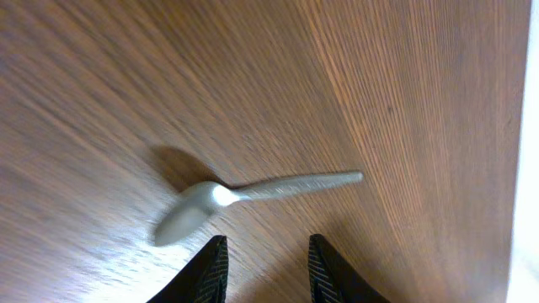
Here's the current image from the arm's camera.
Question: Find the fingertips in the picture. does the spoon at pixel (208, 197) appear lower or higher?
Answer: Higher

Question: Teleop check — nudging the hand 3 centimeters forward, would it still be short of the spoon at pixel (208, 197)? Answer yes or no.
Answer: Yes

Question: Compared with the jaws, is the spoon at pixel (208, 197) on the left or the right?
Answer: Left

